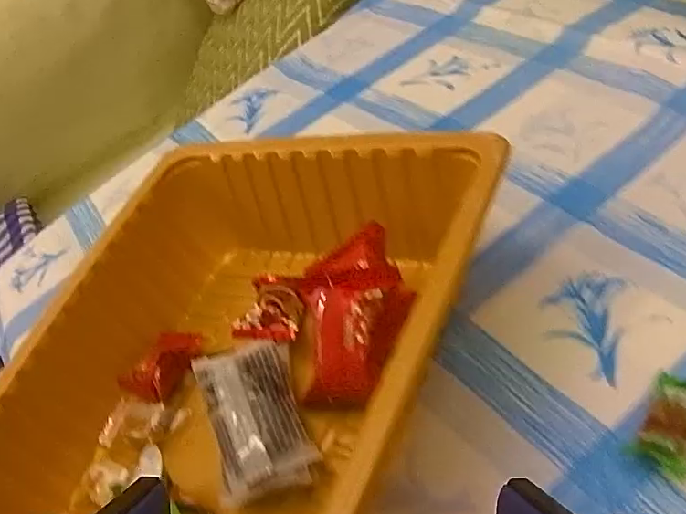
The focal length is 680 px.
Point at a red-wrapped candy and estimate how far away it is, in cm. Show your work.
Position in the image: (164, 364)
Edge pixels: (137, 396), (196, 333)
Apparent size = √((196 - 137)² + (396 - 333)²) = 86 px
Physical size ≈ 4.7 cm
Depth = focal length × physical size / apparent size = 680 × 4.7 / 86 = 37.2 cm
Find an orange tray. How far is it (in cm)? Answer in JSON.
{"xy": [221, 216], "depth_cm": 40.5}
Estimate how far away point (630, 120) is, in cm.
37.3
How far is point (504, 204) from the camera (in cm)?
36.4
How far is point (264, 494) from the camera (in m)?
0.29
